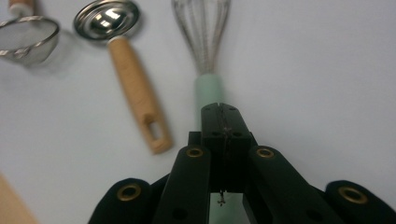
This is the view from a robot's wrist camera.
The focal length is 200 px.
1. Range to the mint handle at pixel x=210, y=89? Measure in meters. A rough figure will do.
0.16 meters from the camera.
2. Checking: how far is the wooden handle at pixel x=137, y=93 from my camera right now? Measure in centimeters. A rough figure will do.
That's 16 centimeters.
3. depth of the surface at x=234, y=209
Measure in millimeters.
The camera is 103 millimeters from the surface at x=234, y=209.
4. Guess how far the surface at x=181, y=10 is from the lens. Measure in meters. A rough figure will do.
It's roughly 0.24 meters from the lens.
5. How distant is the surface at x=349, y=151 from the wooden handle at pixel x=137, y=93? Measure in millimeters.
About 163 millimeters apart.
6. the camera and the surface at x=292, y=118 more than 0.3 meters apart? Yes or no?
no
